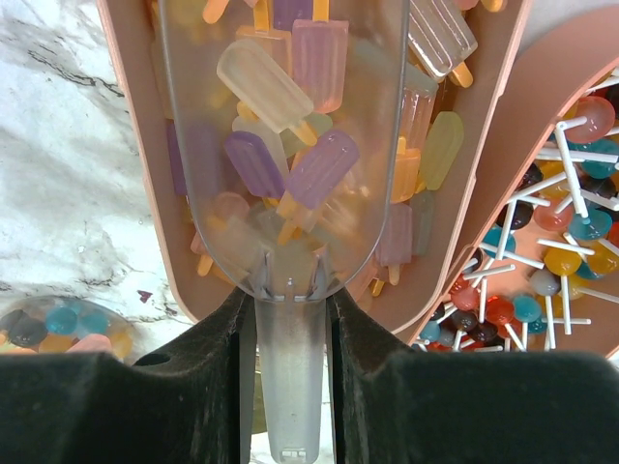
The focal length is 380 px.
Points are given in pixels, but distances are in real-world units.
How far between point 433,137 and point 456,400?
10.9 centimetres

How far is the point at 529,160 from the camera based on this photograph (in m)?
0.113

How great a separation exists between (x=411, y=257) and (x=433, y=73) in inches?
3.01

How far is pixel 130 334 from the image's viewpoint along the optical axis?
0.210 m

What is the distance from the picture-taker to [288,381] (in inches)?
5.14

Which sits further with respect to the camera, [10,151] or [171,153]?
[10,151]

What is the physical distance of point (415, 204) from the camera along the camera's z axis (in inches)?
5.83

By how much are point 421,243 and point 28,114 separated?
158 millimetres

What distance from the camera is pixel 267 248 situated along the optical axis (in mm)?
128

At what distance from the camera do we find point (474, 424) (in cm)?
3.0

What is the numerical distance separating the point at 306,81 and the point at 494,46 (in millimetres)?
51

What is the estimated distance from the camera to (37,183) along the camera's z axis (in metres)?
0.157

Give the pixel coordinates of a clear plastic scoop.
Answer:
(280,116)

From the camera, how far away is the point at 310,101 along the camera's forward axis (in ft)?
0.377

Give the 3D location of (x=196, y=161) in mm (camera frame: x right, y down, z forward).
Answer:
(-37, -23, 120)

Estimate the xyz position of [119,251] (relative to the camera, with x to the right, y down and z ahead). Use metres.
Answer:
(-0.093, 0.008, 0.181)

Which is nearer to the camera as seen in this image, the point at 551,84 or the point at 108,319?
the point at 551,84
